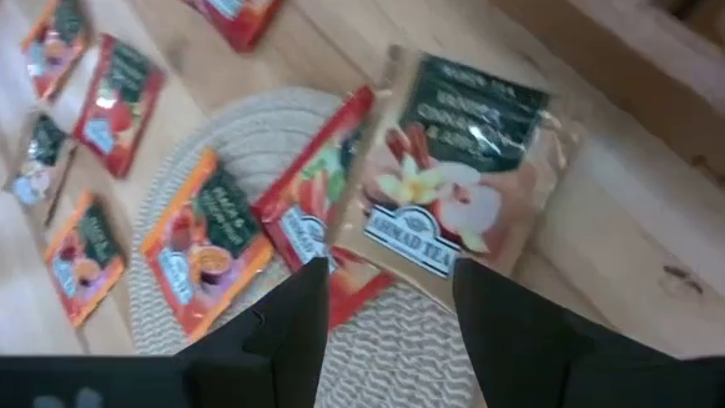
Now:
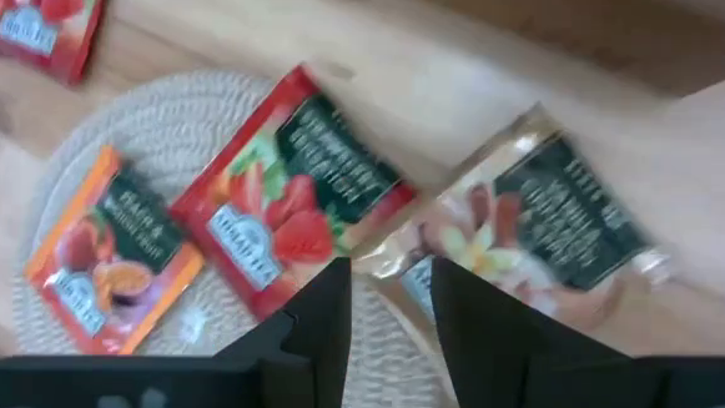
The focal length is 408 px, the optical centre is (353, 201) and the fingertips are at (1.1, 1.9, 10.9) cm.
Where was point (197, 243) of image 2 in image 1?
[269, 236]
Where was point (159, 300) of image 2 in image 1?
[235, 281]
